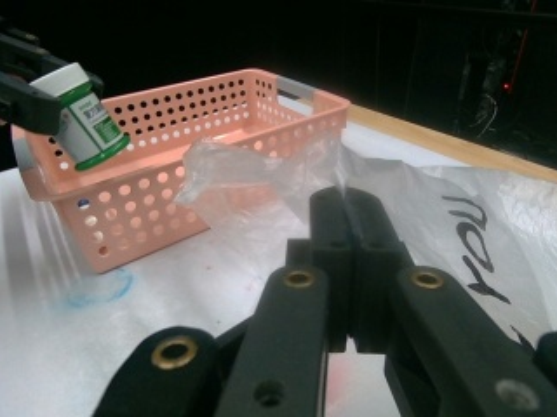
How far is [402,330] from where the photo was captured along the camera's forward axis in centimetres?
7.1

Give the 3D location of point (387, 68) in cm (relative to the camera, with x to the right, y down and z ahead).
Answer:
(44.6, -57.2, 150.8)

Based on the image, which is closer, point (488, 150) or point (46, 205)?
point (46, 205)

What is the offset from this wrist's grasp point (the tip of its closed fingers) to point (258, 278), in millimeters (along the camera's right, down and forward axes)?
(-34, 49, 192)

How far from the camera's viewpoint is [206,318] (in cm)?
27.5

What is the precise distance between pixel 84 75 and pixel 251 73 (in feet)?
1.055

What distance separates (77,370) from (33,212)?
0.756 ft

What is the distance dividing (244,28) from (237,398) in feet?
4.043

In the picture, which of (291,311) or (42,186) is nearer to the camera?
(291,311)

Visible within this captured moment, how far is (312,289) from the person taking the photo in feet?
0.227

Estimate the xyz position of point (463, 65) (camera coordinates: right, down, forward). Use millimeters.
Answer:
(795, -616, 1551)

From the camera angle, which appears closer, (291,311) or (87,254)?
(291,311)

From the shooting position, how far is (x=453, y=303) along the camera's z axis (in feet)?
0.207

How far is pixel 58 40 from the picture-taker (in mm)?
856

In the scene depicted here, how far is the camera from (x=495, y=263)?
0.922 feet

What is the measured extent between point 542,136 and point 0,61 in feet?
6.807

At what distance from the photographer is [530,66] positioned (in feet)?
5.609

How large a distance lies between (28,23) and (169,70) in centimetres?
31.0

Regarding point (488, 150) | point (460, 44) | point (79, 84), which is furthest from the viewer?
point (460, 44)

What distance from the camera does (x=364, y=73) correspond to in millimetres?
1484

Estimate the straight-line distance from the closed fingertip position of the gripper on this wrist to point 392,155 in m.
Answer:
0.381

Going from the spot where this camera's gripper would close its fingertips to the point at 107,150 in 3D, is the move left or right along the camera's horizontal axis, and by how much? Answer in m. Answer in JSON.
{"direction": "left", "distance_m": 0.122}

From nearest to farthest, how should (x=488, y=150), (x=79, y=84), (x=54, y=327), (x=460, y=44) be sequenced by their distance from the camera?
1. (x=79, y=84)
2. (x=54, y=327)
3. (x=488, y=150)
4. (x=460, y=44)

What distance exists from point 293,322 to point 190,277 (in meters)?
0.264

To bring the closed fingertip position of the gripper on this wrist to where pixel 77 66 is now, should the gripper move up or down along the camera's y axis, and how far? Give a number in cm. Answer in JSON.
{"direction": "up", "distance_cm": 9.1}

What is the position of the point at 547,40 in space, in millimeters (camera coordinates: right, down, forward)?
(1215, -760, 1598)

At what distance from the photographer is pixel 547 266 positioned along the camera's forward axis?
0.901 ft
